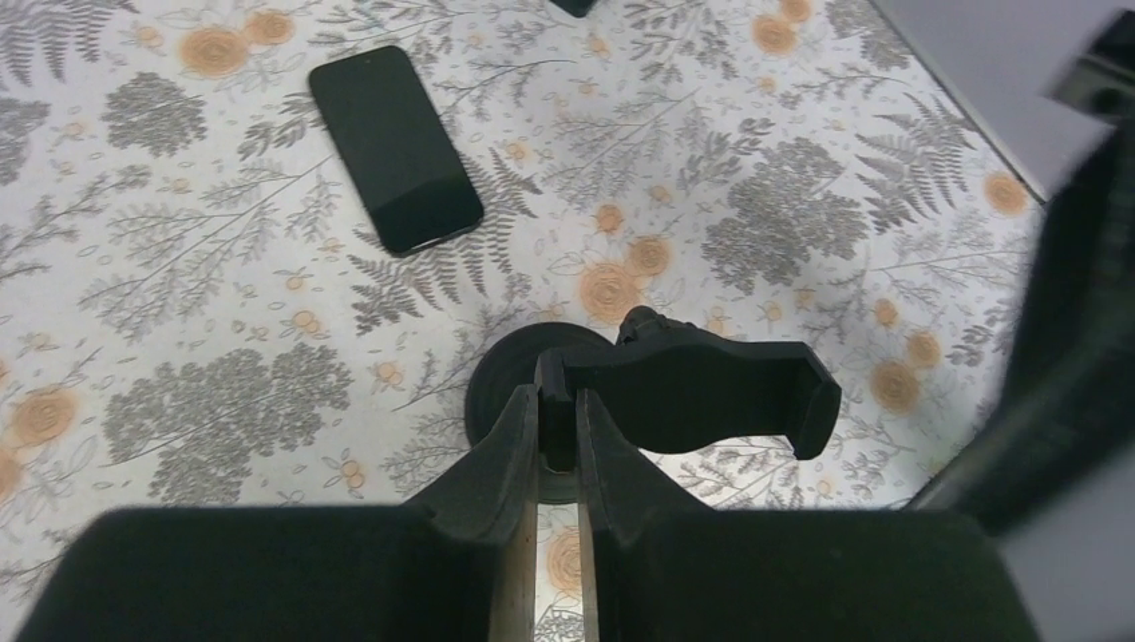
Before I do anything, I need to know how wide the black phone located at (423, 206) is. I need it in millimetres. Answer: roughly 69 mm
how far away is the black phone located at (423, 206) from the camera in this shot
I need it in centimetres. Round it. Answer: Estimated at 38 cm.
